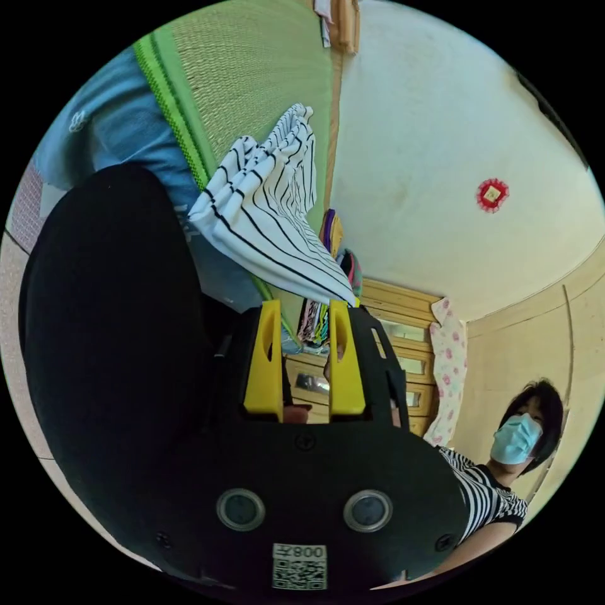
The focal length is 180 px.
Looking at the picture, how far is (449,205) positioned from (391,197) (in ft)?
1.49

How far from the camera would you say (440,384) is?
149.5cm

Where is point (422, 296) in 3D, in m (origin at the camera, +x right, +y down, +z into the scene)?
(1.428, -0.145, 1.863)

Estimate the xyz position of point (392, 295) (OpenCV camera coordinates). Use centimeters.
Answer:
(101.2, -14.3, 187.6)

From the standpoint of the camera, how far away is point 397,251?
149.9 cm

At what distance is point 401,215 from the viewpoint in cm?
115.1

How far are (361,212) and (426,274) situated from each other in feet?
3.29

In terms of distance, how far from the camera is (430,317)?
1.78 m

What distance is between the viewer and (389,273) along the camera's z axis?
1.80m

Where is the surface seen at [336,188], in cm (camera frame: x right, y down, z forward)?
(24.3, -88.1, 112.4)

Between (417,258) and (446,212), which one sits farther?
(417,258)

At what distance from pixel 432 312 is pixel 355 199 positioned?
61.59 inches

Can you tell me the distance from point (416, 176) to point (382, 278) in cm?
121.1

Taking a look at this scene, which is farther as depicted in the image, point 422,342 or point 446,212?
point 422,342

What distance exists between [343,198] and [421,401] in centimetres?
208.6

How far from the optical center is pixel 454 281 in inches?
60.15

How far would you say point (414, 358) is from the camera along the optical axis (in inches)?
65.57

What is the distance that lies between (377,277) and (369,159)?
130.2 centimetres

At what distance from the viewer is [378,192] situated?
3.447 ft

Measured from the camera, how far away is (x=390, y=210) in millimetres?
1145
